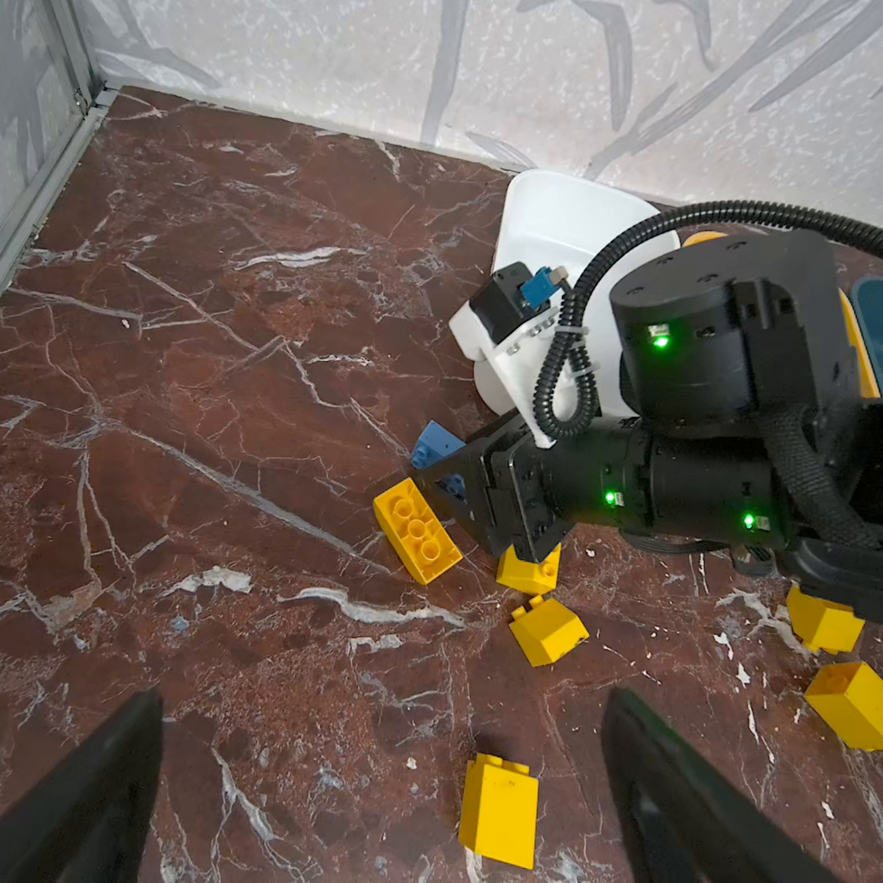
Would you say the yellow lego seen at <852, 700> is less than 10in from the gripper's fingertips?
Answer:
no
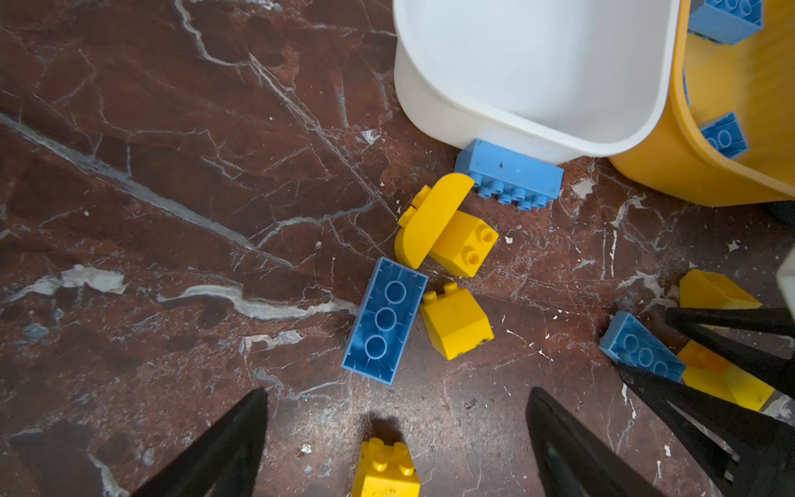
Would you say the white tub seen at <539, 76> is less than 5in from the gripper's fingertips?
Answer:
no
